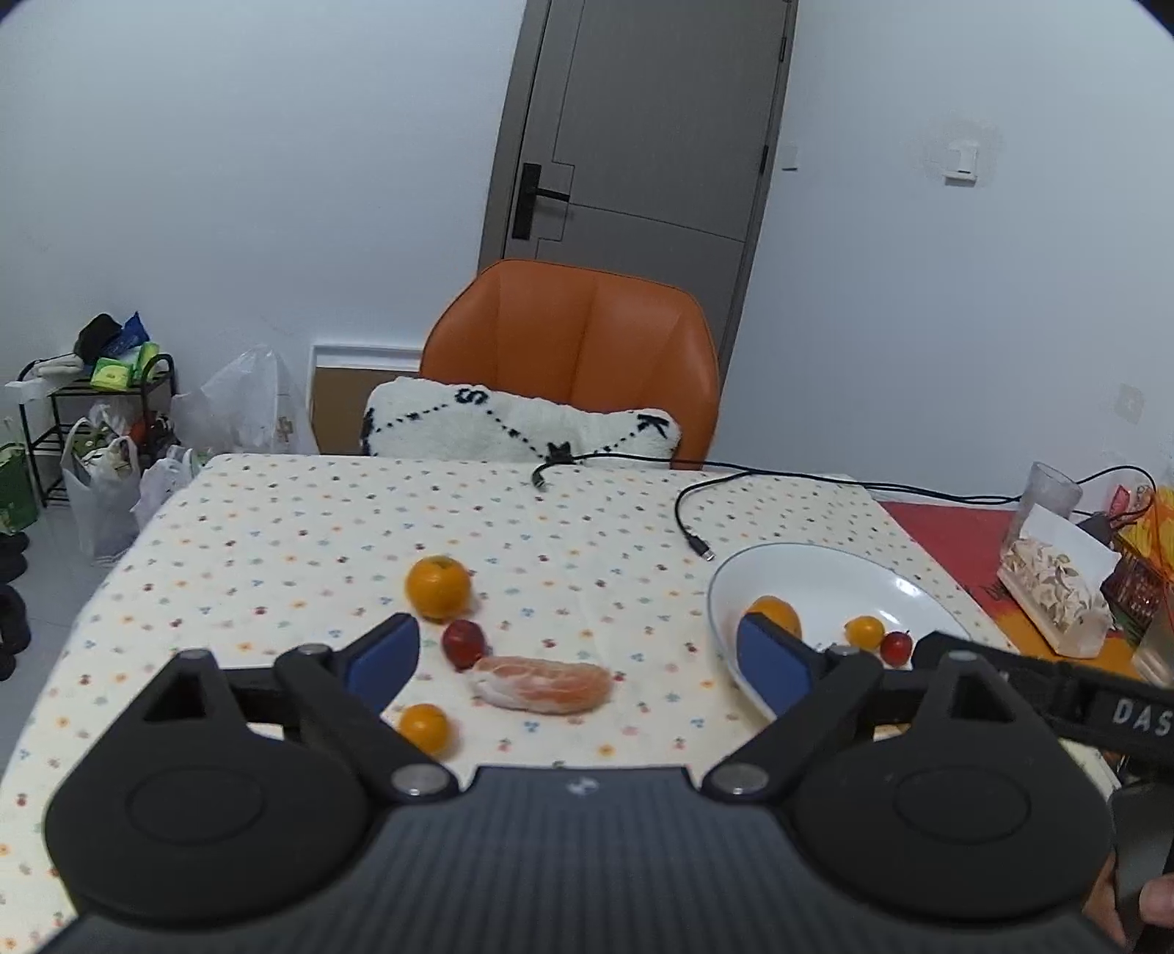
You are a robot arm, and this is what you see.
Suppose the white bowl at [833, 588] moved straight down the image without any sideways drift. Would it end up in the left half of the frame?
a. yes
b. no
b.
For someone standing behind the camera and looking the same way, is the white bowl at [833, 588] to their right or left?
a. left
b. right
b.
